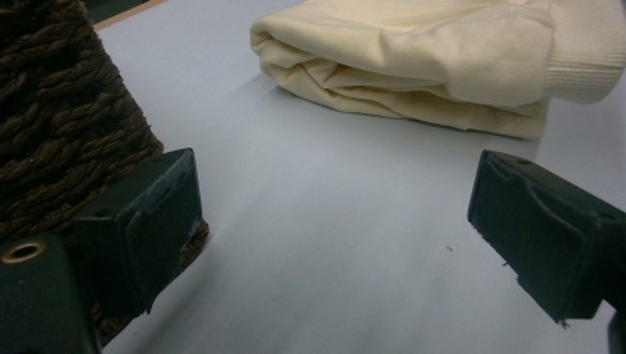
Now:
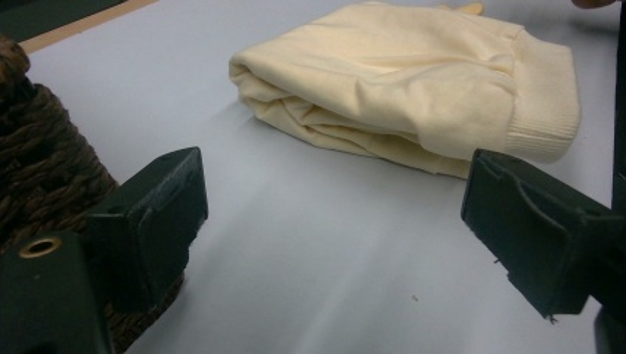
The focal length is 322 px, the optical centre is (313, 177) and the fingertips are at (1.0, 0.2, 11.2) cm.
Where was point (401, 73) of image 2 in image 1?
[427, 26]
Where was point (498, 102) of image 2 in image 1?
[534, 35]
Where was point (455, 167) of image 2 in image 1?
[487, 122]
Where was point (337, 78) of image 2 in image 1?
[360, 32]
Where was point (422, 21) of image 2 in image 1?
out of view
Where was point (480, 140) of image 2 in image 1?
[516, 78]
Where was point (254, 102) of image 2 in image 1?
[276, 69]
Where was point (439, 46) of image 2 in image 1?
[465, 1]
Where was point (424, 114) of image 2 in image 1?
[453, 55]
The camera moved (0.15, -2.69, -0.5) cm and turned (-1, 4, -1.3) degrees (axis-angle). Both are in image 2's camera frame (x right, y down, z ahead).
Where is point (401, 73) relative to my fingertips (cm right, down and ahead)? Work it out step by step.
Same point in image 1: (427, 26)
Lens distortion: small
With the camera's turn undone = (427, 26) rotated by (1, -4, 1.3) degrees = (406, 25)
Parallax in y = 25 − 73 = -48 px
Pixels from centre = 25 − 177 = -152 px
Depth = (focal length × move down − pixels from centre × move ahead) / parallax = (322 × (-2.69) − (-152) × (-0.5)) / (-48) = (-866.18 − 76) / (-48) = -942.18 / (-48) = 19.6 cm
Right of the camera = (x − centre x) × depth / focal length = (401 − 313) × 19.6 / 322 = 5.4 cm
Down from the camera = (y − centre y) × depth / focal length = (73 − 177) × 19.6 / 322 = -6.3 cm
Offset = (right, down, depth) − fingertips = (5.4, -6.3, 19.6) − (1.0, 0.2, 11.2) = (4.4, -6.5, 8.4) cm
Between the fingers? no
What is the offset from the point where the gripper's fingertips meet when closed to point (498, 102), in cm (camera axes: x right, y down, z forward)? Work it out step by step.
Same point in image 1: (534, 35)
Lens distortion: small
With the camera's turn undone = (534, 35) rotated by (1, -4, 1.3) degrees = (507, 39)
Parallax in y = 39 − 102 = -63 px
Pixels from centre = 39 − 177 = -138 px
Depth = (focal length × move down − pixels from centre × move ahead) / parallax = (322 × (-2.69) − (-138) × (-0.5)) / (-63) = (-866.18 − 69) / (-63) = -935.18 / (-63) = 14.8 cm
Right of the camera = (x − centre x) × depth / focal length = (498 − 313) × 14.8 / 322 = 8.5 cm
Down from the camera = (y − centre y) × depth / focal length = (102 − 177) × 14.8 / 322 = -3.4 cm
Offset = (right, down, depth) − fingertips = (8.5, -3.4, 14.8) − (1.0, 0.2, 11.2) = (7.5, -3.6, 3.6) cm
Between the fingers? no
